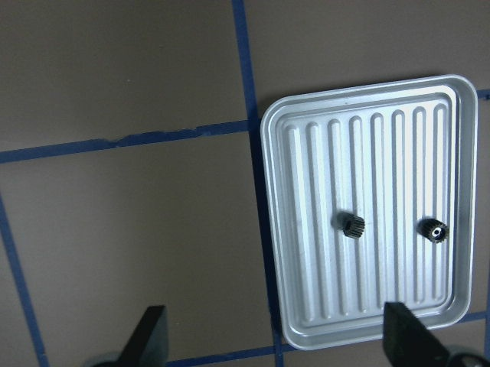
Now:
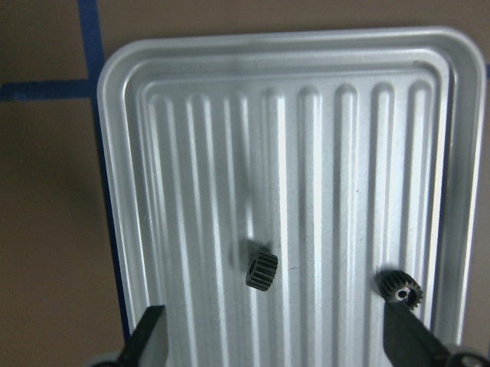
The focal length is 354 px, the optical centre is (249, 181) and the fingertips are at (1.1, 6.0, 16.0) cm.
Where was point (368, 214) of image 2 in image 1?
[413, 186]
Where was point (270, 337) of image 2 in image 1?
[356, 268]
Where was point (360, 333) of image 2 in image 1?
[411, 260]
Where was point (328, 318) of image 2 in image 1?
[391, 253]
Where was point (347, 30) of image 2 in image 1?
[399, 80]
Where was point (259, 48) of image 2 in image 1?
[348, 94]
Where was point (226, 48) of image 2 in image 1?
[330, 96]
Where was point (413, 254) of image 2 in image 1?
[441, 207]
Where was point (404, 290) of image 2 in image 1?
[437, 229]
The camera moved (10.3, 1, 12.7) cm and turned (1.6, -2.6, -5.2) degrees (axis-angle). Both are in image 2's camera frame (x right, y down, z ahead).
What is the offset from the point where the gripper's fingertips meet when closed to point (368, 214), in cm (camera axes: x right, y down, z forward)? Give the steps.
Match in image 1: (413, 186)
Lens distortion: small
Without the rotation = (413, 186) rotated by (-1.6, 2.6, 5.2) degrees = (432, 212)
Disparity in x = 432 - 368 = 64 px
Pixels from centre = 432 - 249 = 183 px
Depth = (focal length · move right - pixels from centre · move ahead) / disparity = (354 · 10.3 - 183 · 12.7) / 64 = (3646.2 - 2324.1) / 64 = 1322.1 / 64 = 20.7 cm
Right of the camera = (x - centre x) · depth / focal length = (368 - 249) · 20.7 / 354 = 7.0 cm
Down from the camera = (y - centre y) · depth / focal length = (214 - 181) · 20.7 / 354 = 1.9 cm
From the fingertips = (right, down, depth) - fingertips = (7.0, 1.9, 20.7) - (1.1, 6.0, 16.0) = (5.9, -4.1, 4.7) cm
Between the fingers? no
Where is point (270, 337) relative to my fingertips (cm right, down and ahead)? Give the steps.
Match in image 1: (356, 268)
Lens distortion: small
Without the rotation = (356, 268) rotated by (-1.6, 2.6, 5.2) degrees = (366, 290)
Disparity in x = 366 - 270 = 96 px
Pixels from centre = 366 - 249 = 117 px
Depth = (focal length · move right - pixels from centre · move ahead) / disparity = (354 · 10.3 - 117 · 12.7) / 96 = (3646.2 - 1485.9) / 96 = 2160.3 / 96 = 22.5 cm
Right of the camera = (x - centre x) · depth / focal length = (270 - 249) · 22.5 / 354 = 1.3 cm
Down from the camera = (y - centre y) · depth / focal length = (337 - 181) · 22.5 / 354 = 9.9 cm
From the fingertips = (right, down, depth) - fingertips = (1.3, 9.9, 22.5) - (1.1, 6.0, 16.0) = (0.2, 3.9, 6.5) cm
Between the fingers? no
